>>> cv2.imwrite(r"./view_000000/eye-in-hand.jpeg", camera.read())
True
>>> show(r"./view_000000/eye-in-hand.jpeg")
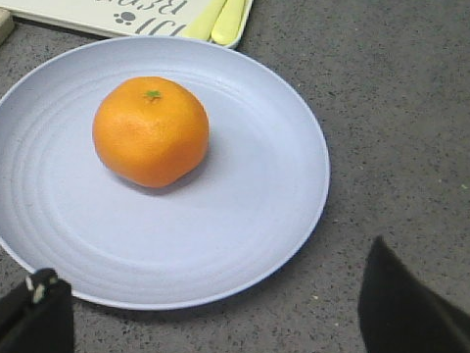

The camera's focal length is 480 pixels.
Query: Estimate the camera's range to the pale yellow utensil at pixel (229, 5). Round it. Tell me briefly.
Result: About 45 cm.
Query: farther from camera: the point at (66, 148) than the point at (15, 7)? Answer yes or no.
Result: No
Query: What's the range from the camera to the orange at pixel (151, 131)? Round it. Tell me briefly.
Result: Close to 29 cm.
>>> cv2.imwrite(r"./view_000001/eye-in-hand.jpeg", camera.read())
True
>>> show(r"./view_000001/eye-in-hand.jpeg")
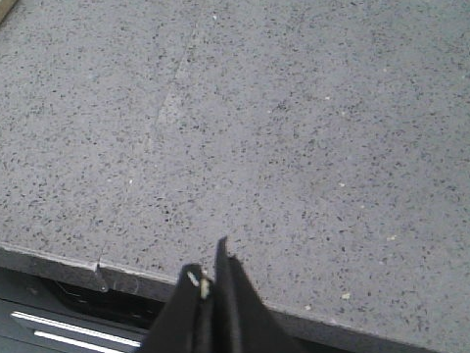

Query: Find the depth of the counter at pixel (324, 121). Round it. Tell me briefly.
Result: Maybe 34 cm.
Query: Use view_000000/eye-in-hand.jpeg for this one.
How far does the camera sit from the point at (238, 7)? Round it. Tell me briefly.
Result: 45 cm or so.
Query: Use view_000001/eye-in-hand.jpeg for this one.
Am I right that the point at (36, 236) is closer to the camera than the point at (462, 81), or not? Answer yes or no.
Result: Yes
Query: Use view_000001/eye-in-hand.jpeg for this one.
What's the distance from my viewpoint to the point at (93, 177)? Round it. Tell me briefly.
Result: 31 cm.
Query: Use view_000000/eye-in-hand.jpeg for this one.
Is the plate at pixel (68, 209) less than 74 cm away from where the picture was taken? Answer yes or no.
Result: Yes
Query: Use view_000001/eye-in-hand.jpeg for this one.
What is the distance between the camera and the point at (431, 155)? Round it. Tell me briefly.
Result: Roughly 33 cm from the viewpoint.
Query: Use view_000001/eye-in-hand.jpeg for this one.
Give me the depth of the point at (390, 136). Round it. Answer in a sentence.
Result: It's roughly 34 cm from the lens.
